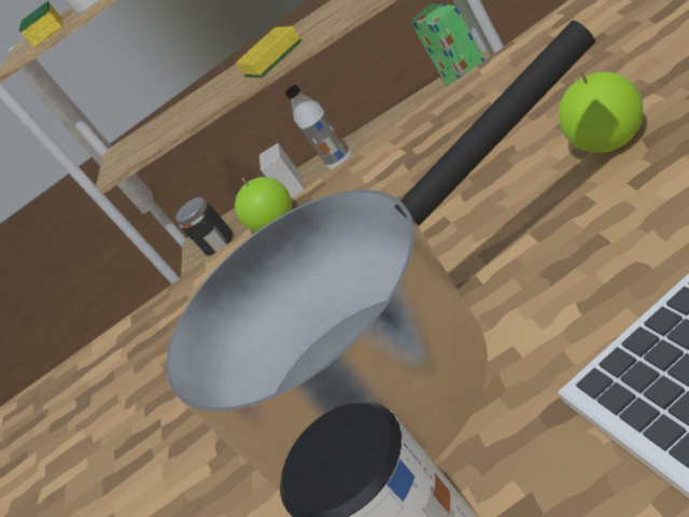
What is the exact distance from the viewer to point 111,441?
0.765 metres

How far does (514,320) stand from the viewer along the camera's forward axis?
592 mm

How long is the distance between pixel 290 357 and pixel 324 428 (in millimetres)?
244

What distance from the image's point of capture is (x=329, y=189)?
89.2 centimetres

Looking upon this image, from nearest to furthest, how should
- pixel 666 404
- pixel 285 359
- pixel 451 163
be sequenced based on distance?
pixel 666 404 → pixel 451 163 → pixel 285 359

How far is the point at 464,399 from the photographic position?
0.544 m

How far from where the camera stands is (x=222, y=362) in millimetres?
634

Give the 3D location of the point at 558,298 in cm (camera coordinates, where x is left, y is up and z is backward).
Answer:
(-15.1, -2.9, -58.3)

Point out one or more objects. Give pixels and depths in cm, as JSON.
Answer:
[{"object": "pot", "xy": [336, 293], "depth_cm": 68.3}]

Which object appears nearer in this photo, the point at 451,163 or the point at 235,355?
the point at 451,163

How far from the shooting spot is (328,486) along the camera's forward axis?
0.413 metres

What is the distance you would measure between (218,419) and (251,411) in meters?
0.032

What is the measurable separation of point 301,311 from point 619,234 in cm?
25.7

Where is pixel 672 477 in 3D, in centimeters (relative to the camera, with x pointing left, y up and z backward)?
(-16.9, -11.3, -42.6)

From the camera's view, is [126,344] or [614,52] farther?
[126,344]

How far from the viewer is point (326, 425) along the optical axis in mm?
446

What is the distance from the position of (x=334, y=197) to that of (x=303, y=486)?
0.257 meters

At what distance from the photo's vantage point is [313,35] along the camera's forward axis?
157.8 centimetres
